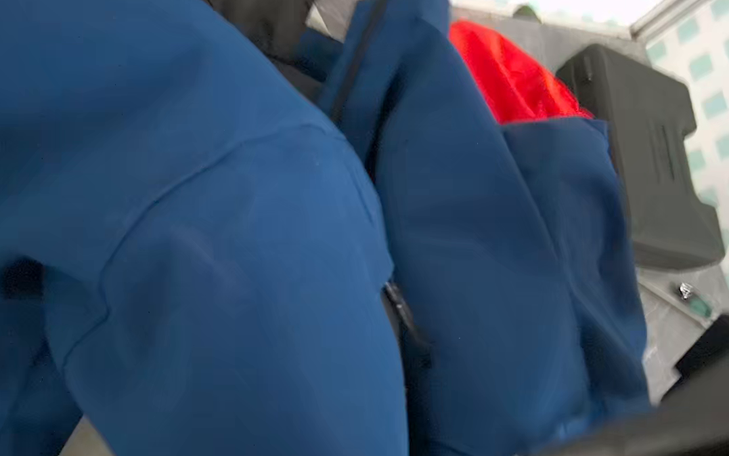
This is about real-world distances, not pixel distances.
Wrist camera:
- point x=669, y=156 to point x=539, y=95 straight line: 198 mm
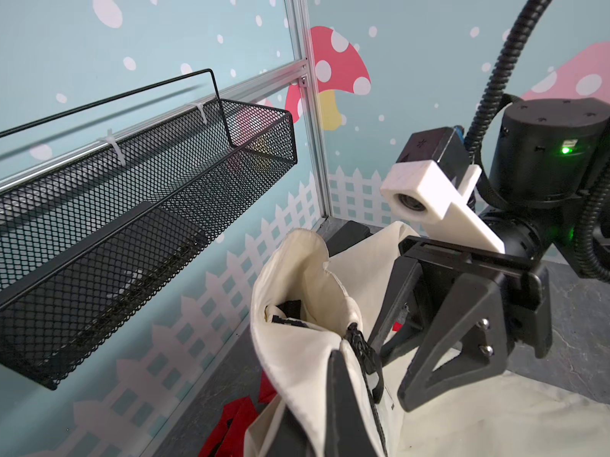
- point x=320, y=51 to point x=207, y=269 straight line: 549 mm
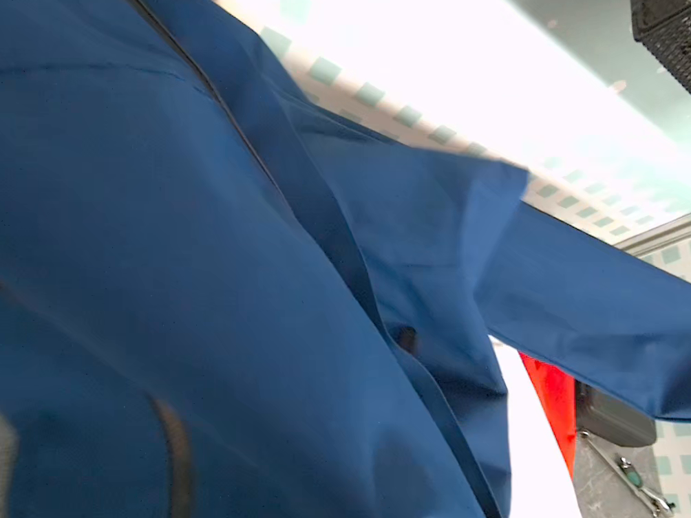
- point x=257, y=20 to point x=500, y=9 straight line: 238 mm
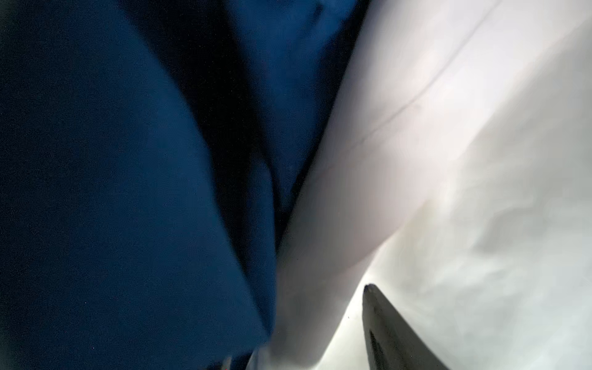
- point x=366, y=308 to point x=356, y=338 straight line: 53 mm
